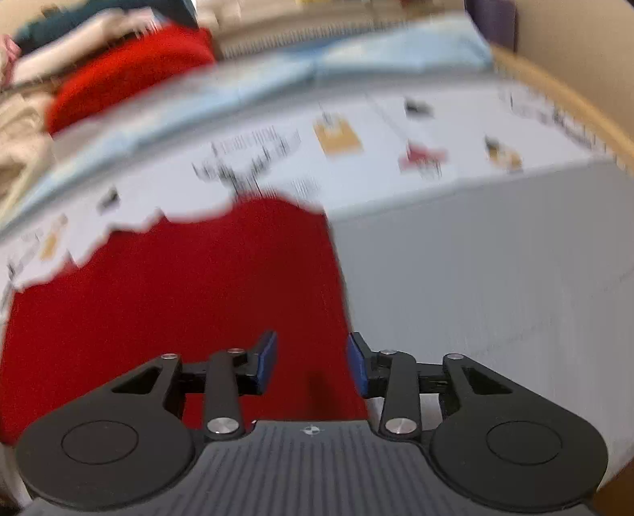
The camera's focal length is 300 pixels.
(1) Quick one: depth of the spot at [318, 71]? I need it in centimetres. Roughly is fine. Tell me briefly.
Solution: About 61 centimetres from the camera.
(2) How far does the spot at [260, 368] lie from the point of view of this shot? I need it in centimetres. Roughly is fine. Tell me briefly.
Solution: Estimated at 10 centimetres.
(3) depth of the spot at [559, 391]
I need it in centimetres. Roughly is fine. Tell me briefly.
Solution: Maybe 18 centimetres.
